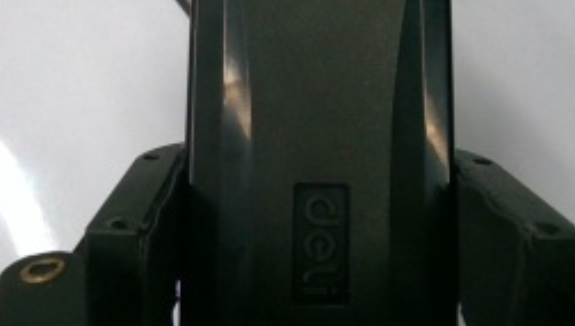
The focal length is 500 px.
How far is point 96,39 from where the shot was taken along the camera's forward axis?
0.610 feet

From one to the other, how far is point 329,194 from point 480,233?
0.074 feet

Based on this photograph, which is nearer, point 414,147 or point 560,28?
point 414,147

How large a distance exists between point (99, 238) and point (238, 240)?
0.022 metres

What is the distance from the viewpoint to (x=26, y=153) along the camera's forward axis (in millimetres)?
175

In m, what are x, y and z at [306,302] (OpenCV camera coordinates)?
(0.003, 0.021, 0.077)

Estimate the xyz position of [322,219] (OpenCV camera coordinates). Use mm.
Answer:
(5, 9, 78)

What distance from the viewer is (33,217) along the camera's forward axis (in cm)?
16.8

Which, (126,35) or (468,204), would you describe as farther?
(126,35)

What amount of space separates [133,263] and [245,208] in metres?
0.021

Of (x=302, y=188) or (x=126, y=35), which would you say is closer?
(x=302, y=188)

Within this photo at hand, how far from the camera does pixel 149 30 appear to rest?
0.611 ft

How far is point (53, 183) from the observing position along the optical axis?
0.561 feet

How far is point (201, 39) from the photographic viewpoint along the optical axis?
3.21 inches

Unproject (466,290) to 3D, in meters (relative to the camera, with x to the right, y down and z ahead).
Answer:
(0.027, 0.019, 0.077)

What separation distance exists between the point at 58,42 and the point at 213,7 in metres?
0.132

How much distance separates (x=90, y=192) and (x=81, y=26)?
6.8 centimetres

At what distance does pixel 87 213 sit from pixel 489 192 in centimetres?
13.6

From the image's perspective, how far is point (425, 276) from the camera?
0.257 feet

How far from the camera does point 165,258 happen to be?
0.231 ft

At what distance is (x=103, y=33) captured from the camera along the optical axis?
18.7 cm
